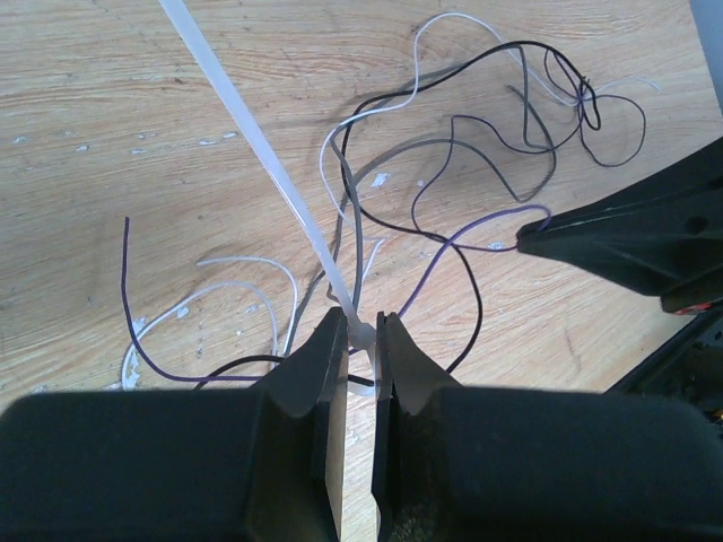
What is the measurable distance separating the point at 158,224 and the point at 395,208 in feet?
0.522

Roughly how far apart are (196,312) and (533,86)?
13.90 inches

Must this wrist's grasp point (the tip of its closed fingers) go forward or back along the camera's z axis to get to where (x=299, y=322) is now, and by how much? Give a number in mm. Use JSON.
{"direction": "forward", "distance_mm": 132}

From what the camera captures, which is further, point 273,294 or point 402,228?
point 402,228

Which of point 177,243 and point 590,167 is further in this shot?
point 590,167

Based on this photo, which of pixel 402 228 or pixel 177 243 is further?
pixel 402 228

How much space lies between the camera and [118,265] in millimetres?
237

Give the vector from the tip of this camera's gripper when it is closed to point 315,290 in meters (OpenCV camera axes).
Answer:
(-0.024, -0.006, 0.139)

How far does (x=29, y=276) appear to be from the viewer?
0.717 feet

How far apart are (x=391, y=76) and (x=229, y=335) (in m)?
0.222

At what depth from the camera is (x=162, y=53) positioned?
25.7cm

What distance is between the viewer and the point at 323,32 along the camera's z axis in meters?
0.309

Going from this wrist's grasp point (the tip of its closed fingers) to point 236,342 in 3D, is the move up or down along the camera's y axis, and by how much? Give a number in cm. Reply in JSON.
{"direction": "down", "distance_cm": 2.4}

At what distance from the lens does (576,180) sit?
16.54 inches

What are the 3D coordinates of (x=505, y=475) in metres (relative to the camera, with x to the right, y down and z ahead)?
(0.010, 0.014, 0.031)

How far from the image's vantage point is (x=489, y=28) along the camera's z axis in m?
0.385

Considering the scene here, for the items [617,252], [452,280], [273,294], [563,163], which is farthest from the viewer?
[563,163]

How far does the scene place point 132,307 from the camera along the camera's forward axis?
23.9cm

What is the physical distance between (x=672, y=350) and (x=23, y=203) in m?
0.565

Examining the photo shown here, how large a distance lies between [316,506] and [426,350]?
0.258 meters

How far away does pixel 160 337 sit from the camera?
0.799 ft

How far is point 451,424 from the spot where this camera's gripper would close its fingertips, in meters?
0.113

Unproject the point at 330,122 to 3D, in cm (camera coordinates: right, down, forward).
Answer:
(-2.2, -10.3, 30.5)

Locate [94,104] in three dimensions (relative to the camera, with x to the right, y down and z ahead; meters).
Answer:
(-0.146, -0.092, 0.239)

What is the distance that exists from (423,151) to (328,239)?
0.108 metres

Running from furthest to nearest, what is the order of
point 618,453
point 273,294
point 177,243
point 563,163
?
point 563,163
point 273,294
point 177,243
point 618,453

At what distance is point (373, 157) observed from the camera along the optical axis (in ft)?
1.043
